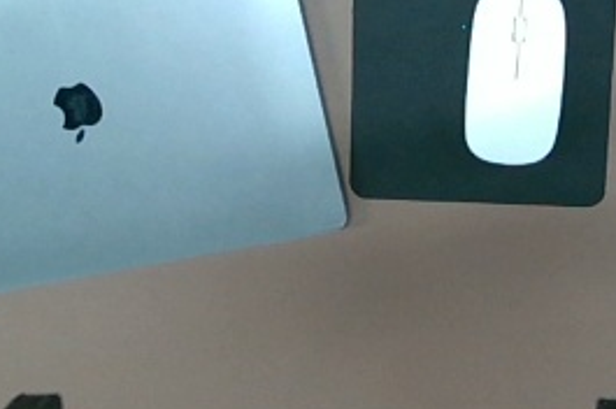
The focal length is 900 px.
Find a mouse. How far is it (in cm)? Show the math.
Position in the image: (517, 33)
Opposite edges: (469, 71), (564, 77)
Apparent span = √((564 - 469)² + (77 - 71)²) = 95 px
Physical span ≈ 5.9 cm
Depth = focal length × physical span / apparent span = 900 × 5.9 / 95 = 55.9 cm
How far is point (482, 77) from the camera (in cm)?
56.3
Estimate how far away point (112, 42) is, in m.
0.56
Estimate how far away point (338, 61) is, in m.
0.57
